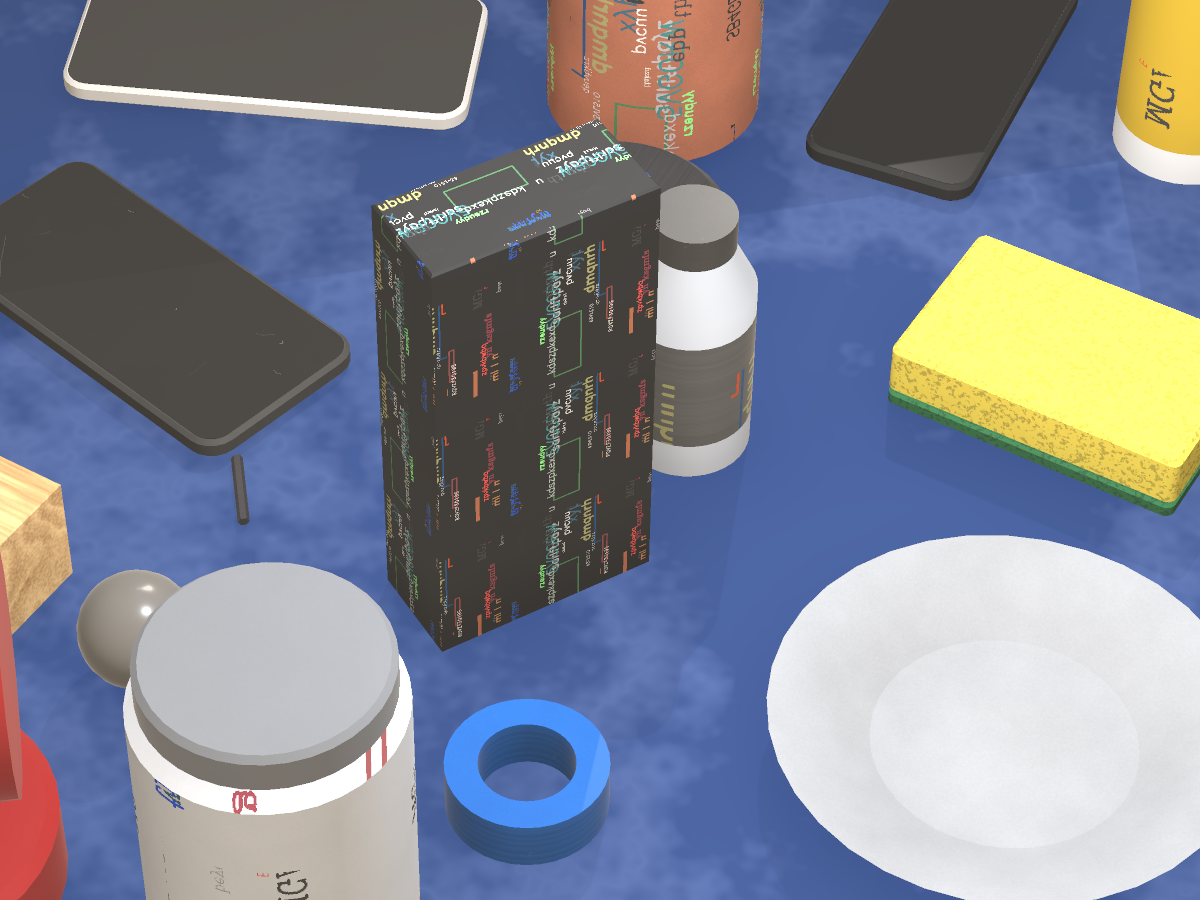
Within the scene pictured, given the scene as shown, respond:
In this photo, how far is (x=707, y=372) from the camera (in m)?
1.255

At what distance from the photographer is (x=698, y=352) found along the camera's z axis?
1247 mm

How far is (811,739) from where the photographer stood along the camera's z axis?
3.902ft

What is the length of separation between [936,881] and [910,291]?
0.291m

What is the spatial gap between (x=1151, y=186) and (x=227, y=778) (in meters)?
0.528

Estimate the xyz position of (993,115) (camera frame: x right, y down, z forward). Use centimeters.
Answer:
(15.3, -13.0, 141.8)

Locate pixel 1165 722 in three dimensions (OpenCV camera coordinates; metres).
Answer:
(0.187, 0.090, 1.203)

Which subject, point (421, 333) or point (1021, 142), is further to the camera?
point (1021, 142)

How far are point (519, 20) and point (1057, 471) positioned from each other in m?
0.318

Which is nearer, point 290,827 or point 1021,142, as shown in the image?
point 290,827

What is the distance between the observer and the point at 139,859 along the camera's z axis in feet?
3.836

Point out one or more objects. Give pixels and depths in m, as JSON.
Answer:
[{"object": "sponge", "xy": [1059, 373], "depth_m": 1.291}]

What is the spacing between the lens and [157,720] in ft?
3.383

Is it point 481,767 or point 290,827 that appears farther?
point 481,767

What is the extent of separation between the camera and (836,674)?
1212 mm

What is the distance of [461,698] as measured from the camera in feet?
3.996

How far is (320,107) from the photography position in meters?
1.418

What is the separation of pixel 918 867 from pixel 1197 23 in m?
0.371
